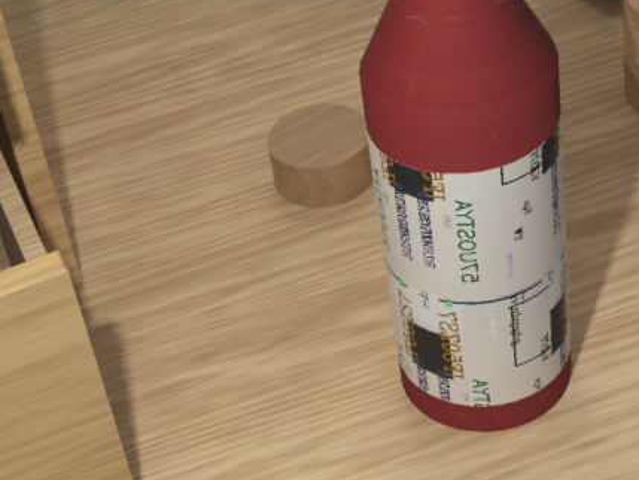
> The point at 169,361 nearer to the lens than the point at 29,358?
No.
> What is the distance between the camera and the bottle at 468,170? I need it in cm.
54.5
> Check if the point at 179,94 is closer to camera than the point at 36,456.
No.
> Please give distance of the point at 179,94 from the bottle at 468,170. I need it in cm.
31.3
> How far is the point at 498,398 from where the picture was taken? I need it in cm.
62.0
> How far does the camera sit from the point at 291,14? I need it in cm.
87.2
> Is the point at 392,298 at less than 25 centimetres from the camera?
No.
